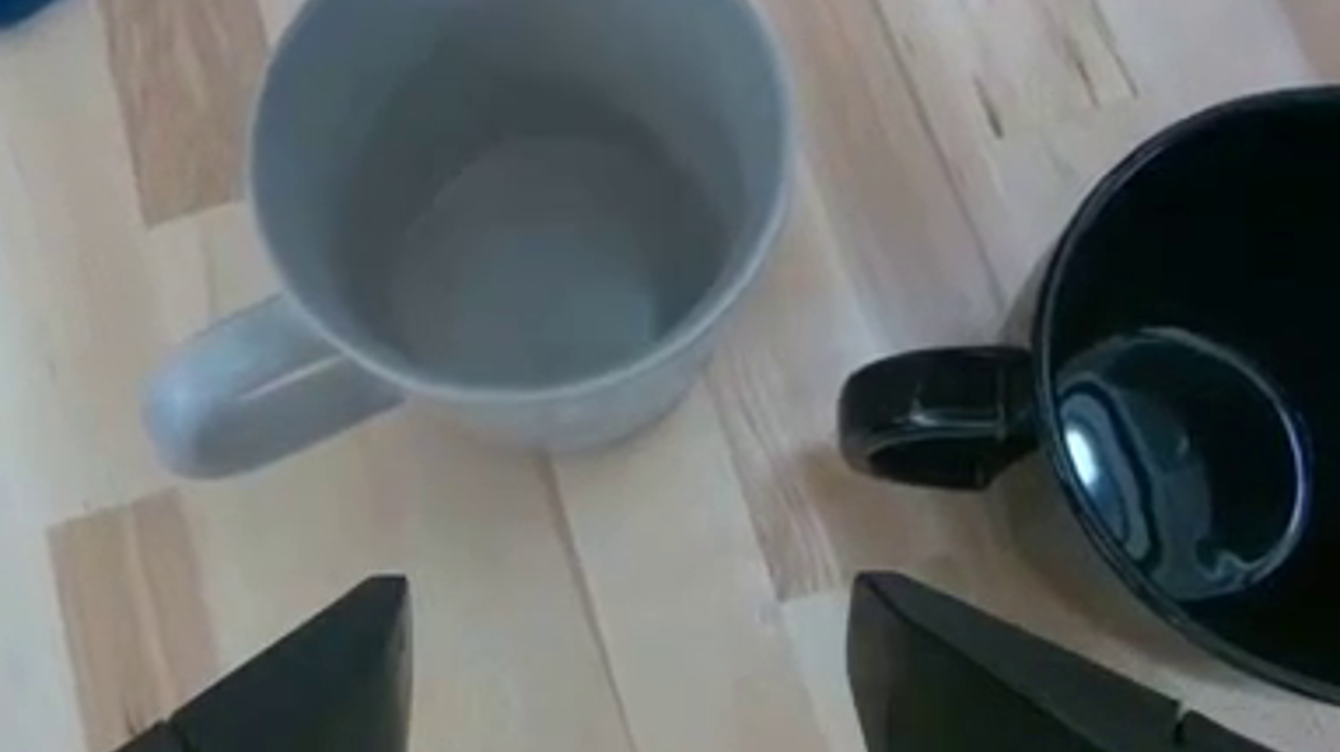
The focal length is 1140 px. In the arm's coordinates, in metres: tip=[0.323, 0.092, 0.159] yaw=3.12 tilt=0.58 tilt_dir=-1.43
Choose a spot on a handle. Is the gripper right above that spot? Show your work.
Handle: at (239, 396)
Going straight down, the gripper lands at: (642, 648)
Gap right in the picture ≈ -0.073 m
Gap up in the picture ≈ 0.044 m
Picture right, in the arm's axes = (cos(yaw), sin(yaw)) = (cos(3.12), sin(3.12)) = (-1.000, 0.022)
Picture up, in the arm's axes = (-sin(yaw), cos(yaw)) = (-0.022, -1.000)
Move = gap right × picture right + gap up × picture up = -0.073 × (-1.000, 0.022) + 0.044 × (-0.022, -1.000) = (0.072, -0.046) m
New position = tip + move = (0.323, 0.092) + (0.072, -0.046) = (0.395, 0.046) m
Length of the move = √(0.072² + (-0.046)²) = 0.085 m
Lined up (within 0.02 m)? 0.085 ≥ 0.02, so no
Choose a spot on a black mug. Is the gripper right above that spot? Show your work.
Black mug: at (1306, 396)
Going straight down, the gripper lands at: (642, 648)
Gap right in the picture ≈ 0.156 m
Gap up in the picture ≈ 0.057 m
Picture right, in the arm's axes = (cos(yaw), sin(yaw)) = (cos(3.12), sin(3.12)) = (-1.000, 0.022)
Picture up, in the arm's axes = (-sin(yaw), cos(yaw)) = (-0.022, -1.000)
Move = gap right × picture right + gap up × picture up = 0.156 × (-1.000, 0.022) + 0.057 × (-0.022, -1.000) = (-0.157, -0.054) m
New position = tip + move = (0.323, 0.092) + (-0.157, -0.054) = (0.166, 0.038) m
Length of the move = √((-0.157)² + (-0.054)²) = 0.166 m
Lined up (within 0.02 m)? 0.166 ≥ 0.02, so no
